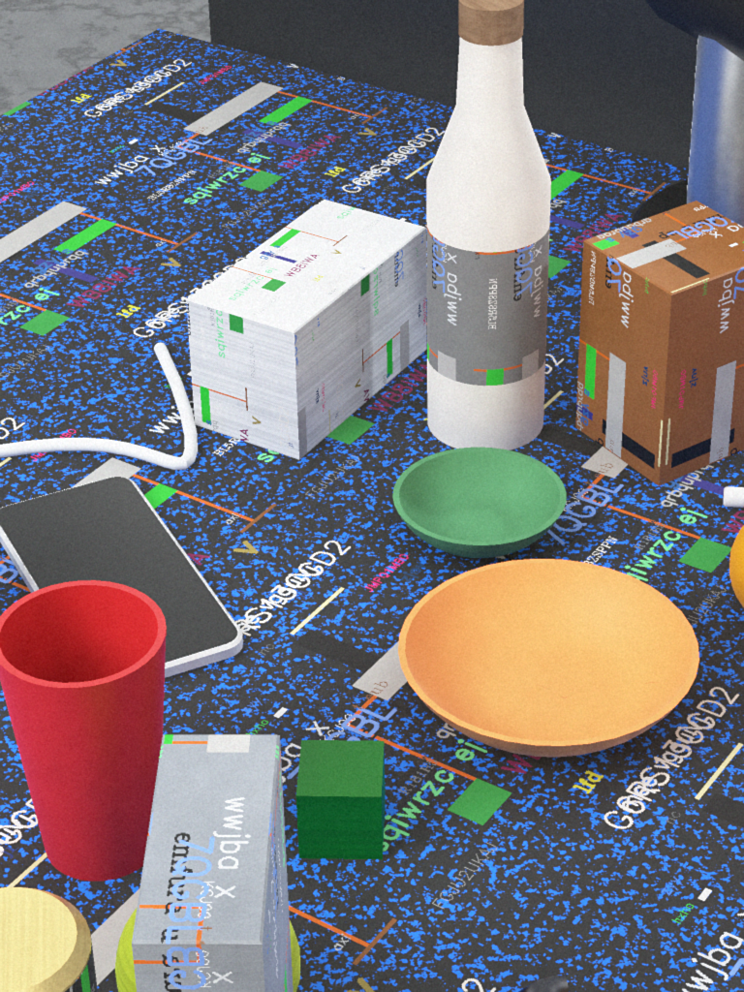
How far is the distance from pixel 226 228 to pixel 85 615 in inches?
20.01

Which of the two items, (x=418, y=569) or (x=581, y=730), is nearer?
(x=581, y=730)

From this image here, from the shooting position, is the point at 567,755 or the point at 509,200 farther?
the point at 509,200

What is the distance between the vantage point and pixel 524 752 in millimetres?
934

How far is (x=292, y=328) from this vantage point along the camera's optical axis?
111.0 cm

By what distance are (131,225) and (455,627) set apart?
0.454 m

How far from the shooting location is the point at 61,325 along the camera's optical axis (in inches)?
49.87

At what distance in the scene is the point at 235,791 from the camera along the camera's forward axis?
2.235 ft

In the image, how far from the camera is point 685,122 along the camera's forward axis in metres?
1.485

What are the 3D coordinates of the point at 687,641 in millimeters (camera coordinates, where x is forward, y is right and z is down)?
(978, 136, 63)

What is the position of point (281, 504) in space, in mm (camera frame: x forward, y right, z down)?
(1119, -45, 4)

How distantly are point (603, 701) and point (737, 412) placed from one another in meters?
0.214

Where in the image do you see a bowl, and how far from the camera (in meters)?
[548, 656], 1.011 meters

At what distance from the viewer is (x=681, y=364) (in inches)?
42.97

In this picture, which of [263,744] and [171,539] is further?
[171,539]

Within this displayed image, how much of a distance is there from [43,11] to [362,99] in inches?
97.92

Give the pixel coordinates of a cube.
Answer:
(341, 799)

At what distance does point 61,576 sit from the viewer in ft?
3.474

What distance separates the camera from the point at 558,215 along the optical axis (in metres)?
1.364
